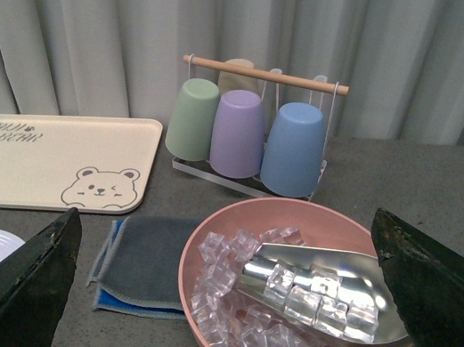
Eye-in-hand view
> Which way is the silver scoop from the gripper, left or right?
Right.
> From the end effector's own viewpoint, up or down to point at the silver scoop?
Down.
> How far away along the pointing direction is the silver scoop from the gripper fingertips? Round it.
Roughly 5 inches.
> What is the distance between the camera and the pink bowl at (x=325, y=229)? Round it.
Roughly 15 inches.
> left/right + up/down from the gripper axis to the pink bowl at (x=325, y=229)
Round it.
5 inches to the right and 8 inches down.
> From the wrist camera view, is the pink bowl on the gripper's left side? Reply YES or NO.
NO.
